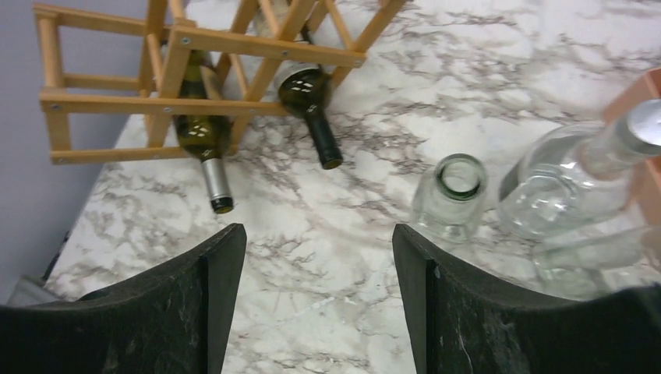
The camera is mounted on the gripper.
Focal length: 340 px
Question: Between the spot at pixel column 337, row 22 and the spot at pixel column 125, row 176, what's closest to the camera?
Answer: The spot at pixel column 337, row 22 is nearer.

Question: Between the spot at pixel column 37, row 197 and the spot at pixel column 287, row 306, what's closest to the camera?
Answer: The spot at pixel column 287, row 306 is nearer.

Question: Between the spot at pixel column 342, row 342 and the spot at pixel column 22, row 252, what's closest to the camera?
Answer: The spot at pixel column 342, row 342 is nearer.

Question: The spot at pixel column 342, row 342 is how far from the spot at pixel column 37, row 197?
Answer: They're about 54.0 cm apart.

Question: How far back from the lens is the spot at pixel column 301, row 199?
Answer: Looks like 49.5 cm.

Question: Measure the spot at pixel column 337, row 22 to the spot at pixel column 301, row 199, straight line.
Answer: They're about 24.7 cm apart.

